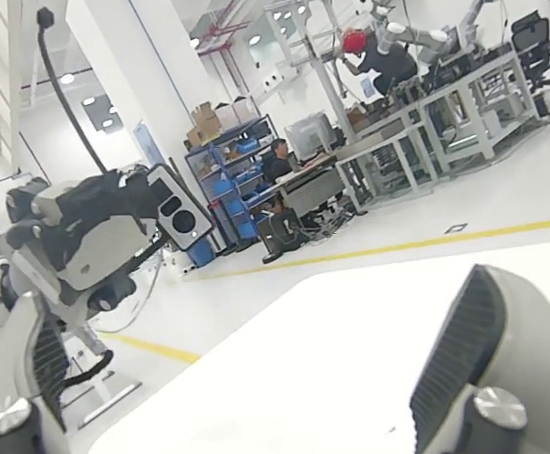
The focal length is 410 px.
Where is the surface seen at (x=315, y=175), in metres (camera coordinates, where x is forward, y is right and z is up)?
(4.577, 0.412, 0.523)

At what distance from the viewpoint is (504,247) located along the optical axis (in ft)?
7.381

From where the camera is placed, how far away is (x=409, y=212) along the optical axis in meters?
3.712

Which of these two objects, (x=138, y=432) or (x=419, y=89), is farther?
(x=419, y=89)

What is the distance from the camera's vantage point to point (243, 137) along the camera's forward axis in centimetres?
514.3

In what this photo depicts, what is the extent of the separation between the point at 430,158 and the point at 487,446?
176.57 inches

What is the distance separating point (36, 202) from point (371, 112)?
4.640 m

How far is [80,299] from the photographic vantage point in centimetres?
21.4

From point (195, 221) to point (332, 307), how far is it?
474 millimetres

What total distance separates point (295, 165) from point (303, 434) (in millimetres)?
4439

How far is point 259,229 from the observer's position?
4548 mm

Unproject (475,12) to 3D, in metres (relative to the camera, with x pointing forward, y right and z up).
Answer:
(4.080, 1.802, 1.918)

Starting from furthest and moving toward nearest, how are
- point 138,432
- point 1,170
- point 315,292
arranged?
point 1,170 → point 315,292 → point 138,432

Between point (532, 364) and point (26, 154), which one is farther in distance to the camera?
point (26, 154)

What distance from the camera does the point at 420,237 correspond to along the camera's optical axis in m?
2.948

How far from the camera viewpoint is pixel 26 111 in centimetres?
705.6

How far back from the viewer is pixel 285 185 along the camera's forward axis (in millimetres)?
4540

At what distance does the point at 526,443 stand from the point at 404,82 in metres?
4.519

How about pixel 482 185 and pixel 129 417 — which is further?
pixel 482 185

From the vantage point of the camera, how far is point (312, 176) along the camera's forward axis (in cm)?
457.1

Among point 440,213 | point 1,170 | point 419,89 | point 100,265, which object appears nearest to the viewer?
point 100,265

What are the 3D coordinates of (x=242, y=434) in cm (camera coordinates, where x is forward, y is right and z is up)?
(46.6, -4.1, -25.2)

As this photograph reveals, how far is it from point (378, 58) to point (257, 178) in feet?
6.100
